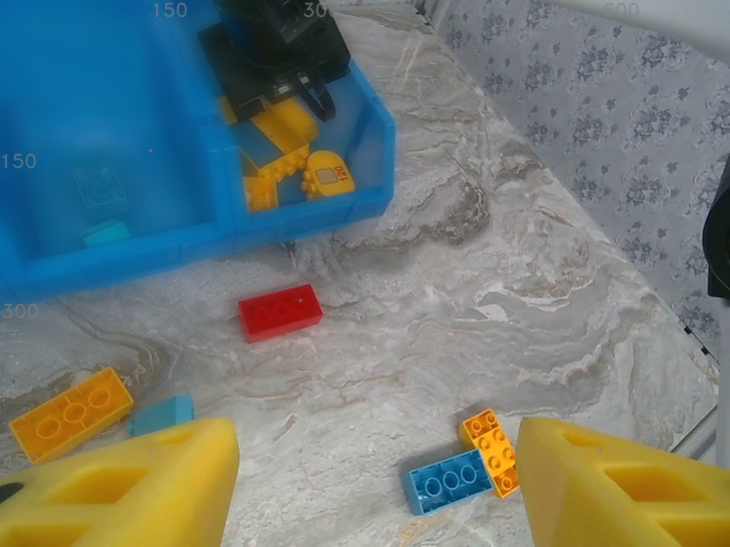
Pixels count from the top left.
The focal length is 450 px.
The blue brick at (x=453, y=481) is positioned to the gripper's right.
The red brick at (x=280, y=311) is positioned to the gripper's left.
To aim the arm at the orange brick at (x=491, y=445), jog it 0.094 m right and 0.210 m down.
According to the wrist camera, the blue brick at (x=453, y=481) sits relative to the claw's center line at 0.221 m down.
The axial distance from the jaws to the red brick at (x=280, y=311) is 0.250 m.
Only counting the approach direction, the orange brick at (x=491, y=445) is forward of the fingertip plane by 0.199 m.
